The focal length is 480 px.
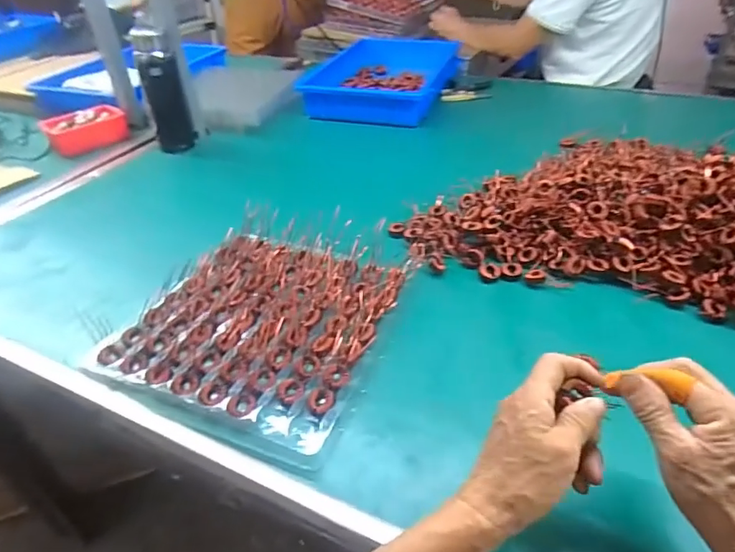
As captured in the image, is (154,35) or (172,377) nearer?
(172,377)

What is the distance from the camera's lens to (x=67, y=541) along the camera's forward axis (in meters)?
1.036

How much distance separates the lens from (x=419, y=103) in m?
1.084

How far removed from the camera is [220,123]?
1130 mm

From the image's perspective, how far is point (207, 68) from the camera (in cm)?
139.9

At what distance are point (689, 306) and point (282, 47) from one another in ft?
6.255

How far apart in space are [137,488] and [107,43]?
3.153 feet

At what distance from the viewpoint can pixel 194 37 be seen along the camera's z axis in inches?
88.35

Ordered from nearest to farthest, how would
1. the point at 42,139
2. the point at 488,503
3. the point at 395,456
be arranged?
the point at 488,503 < the point at 395,456 < the point at 42,139

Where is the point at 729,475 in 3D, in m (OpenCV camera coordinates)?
(0.220, 0.121, 0.294)

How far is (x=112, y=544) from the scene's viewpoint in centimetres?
103.6

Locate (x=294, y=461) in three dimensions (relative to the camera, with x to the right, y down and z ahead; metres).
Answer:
(-0.066, 0.167, 0.438)

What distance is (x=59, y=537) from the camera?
1046 mm

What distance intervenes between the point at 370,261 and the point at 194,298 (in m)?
0.226

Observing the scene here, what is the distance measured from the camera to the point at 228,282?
2.030ft

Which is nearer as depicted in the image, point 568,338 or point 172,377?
point 172,377

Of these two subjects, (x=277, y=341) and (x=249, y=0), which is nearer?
(x=277, y=341)

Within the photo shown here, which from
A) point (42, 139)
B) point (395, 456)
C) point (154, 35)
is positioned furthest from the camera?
point (42, 139)

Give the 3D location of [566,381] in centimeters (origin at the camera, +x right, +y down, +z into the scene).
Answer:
(14.7, 7.8, 35.7)

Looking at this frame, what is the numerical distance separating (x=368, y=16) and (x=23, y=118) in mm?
1031

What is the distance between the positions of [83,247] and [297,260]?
1.304ft

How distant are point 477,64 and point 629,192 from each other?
990 mm

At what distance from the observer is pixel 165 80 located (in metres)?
0.944
